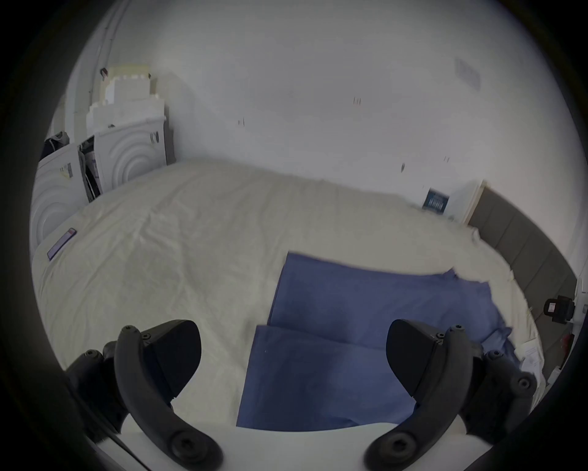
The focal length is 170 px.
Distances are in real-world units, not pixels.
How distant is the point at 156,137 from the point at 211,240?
1.099 m

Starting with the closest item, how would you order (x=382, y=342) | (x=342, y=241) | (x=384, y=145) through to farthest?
(x=382, y=342) → (x=342, y=241) → (x=384, y=145)

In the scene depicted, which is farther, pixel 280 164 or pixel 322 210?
pixel 280 164

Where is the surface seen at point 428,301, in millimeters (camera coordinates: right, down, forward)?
(298, 147, 295)

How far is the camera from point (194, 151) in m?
1.039

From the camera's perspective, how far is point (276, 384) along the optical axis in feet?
0.565

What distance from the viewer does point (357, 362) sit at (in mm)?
205

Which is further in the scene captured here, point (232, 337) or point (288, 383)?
point (232, 337)

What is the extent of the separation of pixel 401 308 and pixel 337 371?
18.4 cm

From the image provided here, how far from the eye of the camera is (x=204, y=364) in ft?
0.570

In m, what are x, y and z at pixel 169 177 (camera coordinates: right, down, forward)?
(-0.616, -0.290, 0.678)

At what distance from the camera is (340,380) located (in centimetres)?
18.3

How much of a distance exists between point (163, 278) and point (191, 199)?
0.345 meters

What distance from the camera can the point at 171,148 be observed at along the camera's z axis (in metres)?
1.022

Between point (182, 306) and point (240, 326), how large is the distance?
0.346 feet

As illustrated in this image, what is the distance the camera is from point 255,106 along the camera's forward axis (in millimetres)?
809

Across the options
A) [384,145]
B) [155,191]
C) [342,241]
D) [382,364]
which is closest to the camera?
[382,364]

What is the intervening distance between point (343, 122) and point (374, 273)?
2.639ft

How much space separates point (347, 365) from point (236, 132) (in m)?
1.184

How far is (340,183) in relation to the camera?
0.963 metres

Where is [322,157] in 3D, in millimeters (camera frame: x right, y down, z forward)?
(160, -442, 906)

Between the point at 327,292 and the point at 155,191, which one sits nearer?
the point at 327,292

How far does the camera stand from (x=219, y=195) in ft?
1.853
